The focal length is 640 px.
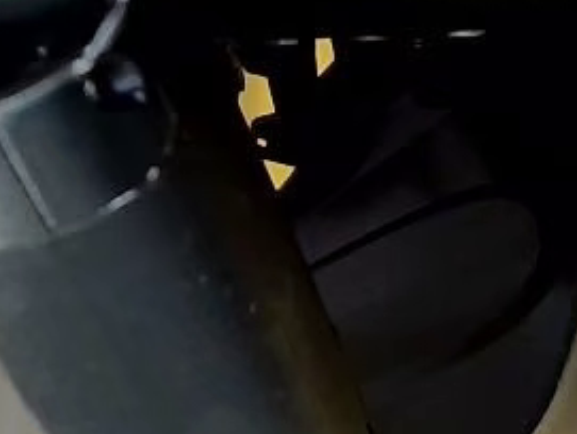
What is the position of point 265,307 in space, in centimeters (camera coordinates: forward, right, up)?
(5.8, -0.2, -0.8)

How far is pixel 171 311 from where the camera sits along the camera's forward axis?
0.054 metres

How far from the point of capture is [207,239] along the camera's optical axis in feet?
0.176

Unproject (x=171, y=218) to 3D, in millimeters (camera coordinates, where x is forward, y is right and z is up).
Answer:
(52, -9, 0)

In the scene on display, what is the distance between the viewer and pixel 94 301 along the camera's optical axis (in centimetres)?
5.2

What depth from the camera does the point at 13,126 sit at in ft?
0.155

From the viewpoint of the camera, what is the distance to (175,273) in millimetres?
53

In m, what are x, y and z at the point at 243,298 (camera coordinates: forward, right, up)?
(0.057, -0.004, -0.007)

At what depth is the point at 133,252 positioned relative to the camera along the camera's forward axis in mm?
51

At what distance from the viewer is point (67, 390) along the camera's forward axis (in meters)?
0.057

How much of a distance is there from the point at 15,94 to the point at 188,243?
16mm

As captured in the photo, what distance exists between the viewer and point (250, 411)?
59 mm

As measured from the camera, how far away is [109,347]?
5.4 centimetres
